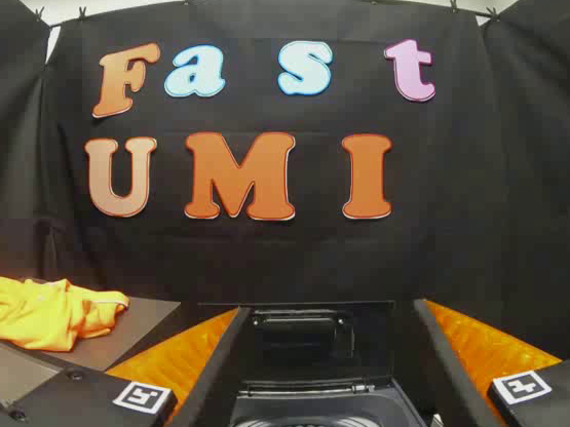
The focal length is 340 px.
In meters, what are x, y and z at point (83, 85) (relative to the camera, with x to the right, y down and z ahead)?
(-0.928, -0.606, 1.207)

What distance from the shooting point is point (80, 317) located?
39.9 cm

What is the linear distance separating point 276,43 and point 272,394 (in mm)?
1336

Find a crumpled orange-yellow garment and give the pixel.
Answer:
(41,311)

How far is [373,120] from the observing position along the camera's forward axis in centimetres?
113.7

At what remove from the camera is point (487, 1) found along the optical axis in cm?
138.7

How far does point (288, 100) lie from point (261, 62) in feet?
0.741

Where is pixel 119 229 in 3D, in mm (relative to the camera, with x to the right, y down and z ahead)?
(-647, 87, 1205)

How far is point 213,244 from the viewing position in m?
1.168

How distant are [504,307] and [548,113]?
0.885 m

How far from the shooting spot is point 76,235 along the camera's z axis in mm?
1260

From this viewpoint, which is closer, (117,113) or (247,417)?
(247,417)

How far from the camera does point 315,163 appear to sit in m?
1.137

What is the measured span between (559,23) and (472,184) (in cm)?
86.3

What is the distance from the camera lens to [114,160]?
1.197 metres

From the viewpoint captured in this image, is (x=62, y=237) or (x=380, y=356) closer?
(x=380, y=356)

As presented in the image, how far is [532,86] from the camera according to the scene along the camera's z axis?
3.188ft
